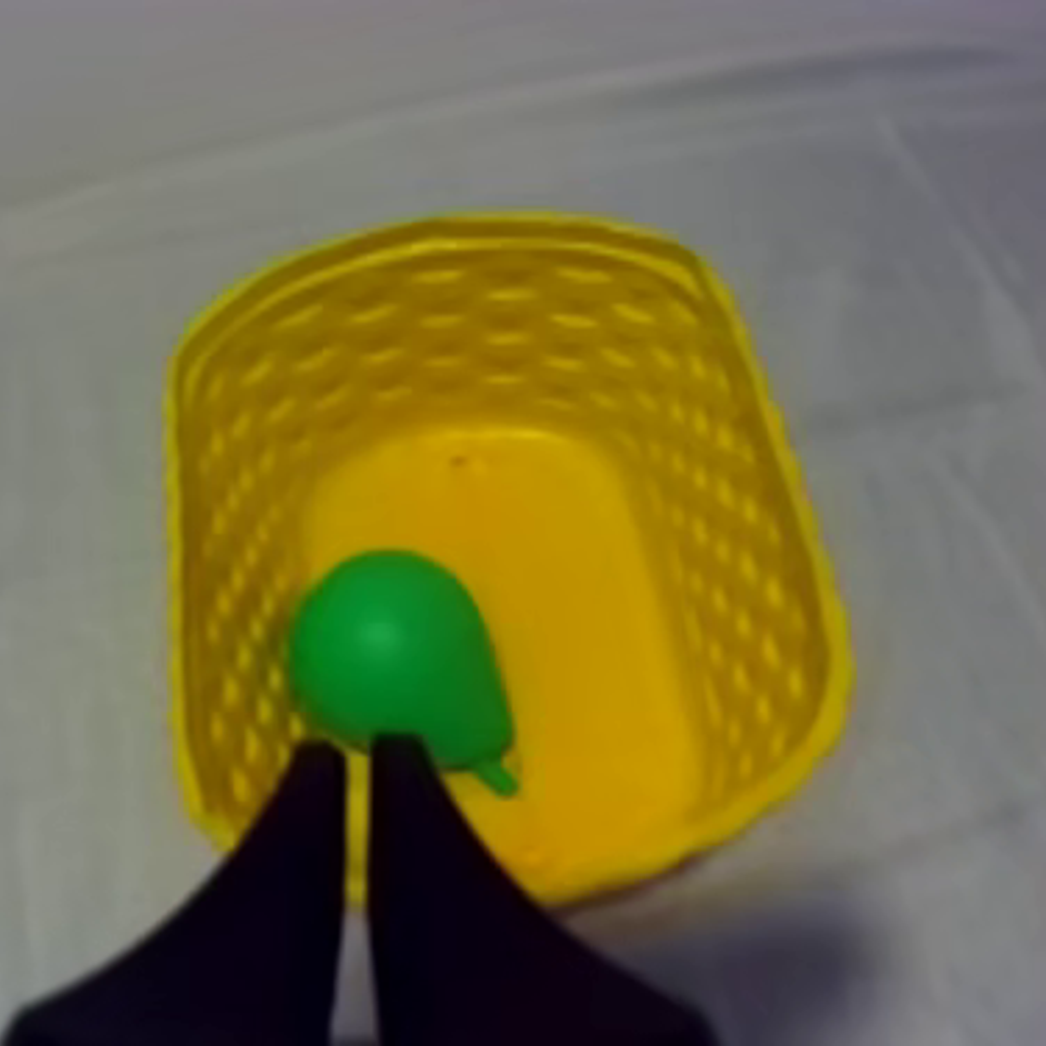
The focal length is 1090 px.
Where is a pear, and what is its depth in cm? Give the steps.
Location: (393, 655)
Endpoints: (291, 620), (505, 688)
Span in pixels = √((505 − 291)² + (688 − 620)²) = 225 px
Real span ≈ 7.1 cm
Distance from the camera = focal length × real span ÷ span in pixels = 1090 × 7.1 ÷ 225 = 34.4 cm
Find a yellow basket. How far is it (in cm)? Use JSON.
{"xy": [491, 235], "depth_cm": 35.3}
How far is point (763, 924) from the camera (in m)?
0.327
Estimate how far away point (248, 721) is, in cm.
31.7
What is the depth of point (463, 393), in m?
0.417
